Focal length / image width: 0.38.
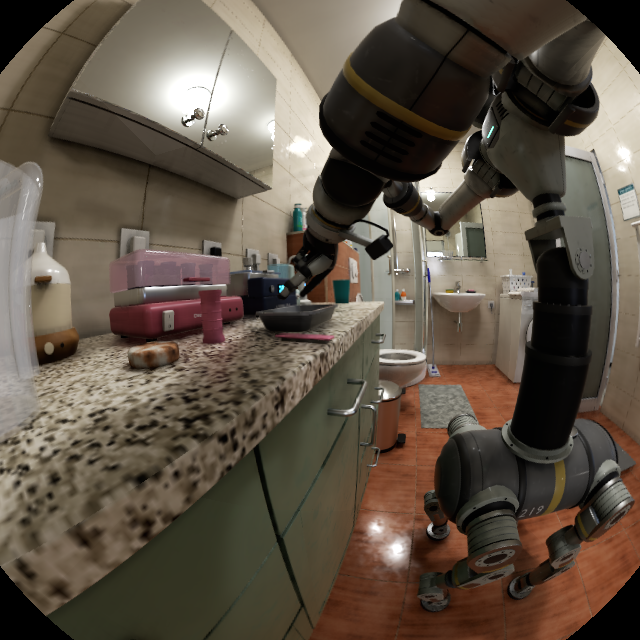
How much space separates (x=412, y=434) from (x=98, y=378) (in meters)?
1.587

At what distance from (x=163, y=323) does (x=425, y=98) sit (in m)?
0.362

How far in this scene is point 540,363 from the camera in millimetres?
316

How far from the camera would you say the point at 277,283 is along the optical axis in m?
0.602

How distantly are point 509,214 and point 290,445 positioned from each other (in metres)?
3.261

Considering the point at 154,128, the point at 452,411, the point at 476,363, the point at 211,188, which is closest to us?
the point at 154,128

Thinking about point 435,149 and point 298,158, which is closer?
point 435,149

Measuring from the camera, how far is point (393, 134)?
0.118 metres

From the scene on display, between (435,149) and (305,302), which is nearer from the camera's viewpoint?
(435,149)

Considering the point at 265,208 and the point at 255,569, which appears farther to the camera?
the point at 265,208

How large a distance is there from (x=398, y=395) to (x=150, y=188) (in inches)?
52.49

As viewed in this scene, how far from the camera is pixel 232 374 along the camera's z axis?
0.169 metres

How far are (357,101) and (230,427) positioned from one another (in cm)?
20.1

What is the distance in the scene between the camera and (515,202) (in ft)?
6.646

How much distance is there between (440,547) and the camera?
53.1 centimetres

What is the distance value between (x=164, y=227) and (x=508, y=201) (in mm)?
3307

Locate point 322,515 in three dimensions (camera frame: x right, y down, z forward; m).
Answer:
(0.004, 0.316, 0.305)

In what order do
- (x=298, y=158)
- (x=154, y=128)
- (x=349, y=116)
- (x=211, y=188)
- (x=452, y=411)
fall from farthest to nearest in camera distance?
(x=452, y=411), (x=298, y=158), (x=211, y=188), (x=154, y=128), (x=349, y=116)

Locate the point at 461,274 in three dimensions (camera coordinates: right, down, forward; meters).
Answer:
(1.610, -0.518, 2.415)

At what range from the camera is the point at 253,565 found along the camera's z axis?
0.419ft

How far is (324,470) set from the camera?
0.989 feet

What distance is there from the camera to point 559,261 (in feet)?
0.902

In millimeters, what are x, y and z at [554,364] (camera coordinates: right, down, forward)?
(420, 80, 286)
